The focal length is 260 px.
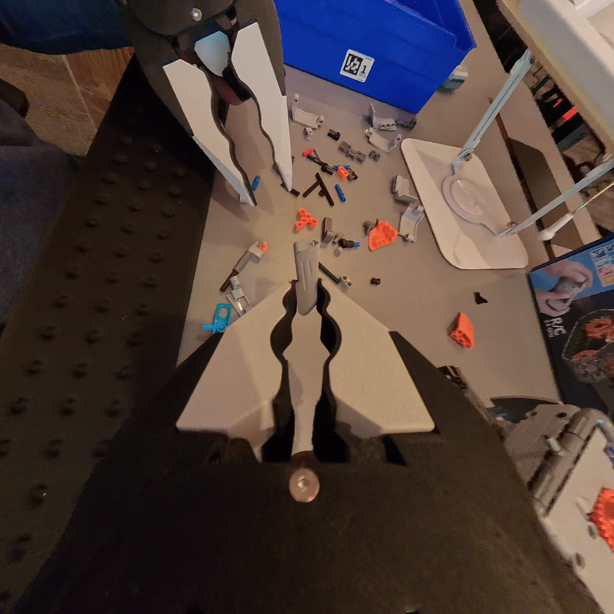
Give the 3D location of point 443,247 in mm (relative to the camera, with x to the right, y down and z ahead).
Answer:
(176, -76, 332)

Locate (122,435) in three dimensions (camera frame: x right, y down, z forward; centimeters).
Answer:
(-4.4, 3.0, 6.1)

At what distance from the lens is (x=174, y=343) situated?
0.613 ft

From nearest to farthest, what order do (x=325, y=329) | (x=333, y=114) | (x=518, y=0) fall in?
(x=325, y=329) < (x=518, y=0) < (x=333, y=114)

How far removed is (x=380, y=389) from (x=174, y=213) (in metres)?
0.219

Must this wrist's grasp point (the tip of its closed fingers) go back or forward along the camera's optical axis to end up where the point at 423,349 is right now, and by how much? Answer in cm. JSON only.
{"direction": "forward", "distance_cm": 11.8}

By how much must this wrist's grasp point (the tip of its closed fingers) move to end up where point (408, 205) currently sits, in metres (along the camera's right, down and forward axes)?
(0.136, -0.122, 0.194)

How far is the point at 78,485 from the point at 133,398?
0.048m

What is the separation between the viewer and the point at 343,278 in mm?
267

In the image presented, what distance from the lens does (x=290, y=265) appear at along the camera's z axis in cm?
25.8

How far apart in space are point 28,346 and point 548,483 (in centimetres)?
29.1

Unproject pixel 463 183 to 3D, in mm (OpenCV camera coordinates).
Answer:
(233, -183, 383)

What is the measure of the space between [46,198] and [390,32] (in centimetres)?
43.0

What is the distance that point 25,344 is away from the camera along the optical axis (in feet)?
0.512

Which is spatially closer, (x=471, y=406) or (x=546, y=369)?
(x=471, y=406)

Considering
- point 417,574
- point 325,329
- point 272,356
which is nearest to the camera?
point 417,574

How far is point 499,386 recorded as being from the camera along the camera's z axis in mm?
284

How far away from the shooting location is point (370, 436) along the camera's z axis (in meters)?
0.065

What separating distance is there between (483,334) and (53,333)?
0.395 metres

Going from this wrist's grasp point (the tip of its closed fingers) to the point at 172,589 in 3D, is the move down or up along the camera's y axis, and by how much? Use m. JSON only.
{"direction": "down", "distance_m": 0.056}

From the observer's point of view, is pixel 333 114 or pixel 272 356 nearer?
pixel 272 356

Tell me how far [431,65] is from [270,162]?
0.287 m

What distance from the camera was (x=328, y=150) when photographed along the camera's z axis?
1.099ft

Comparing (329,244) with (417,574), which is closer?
(417,574)

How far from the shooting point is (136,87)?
251 mm

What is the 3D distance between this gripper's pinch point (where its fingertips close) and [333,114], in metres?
0.338

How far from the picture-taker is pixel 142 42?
16.7 cm
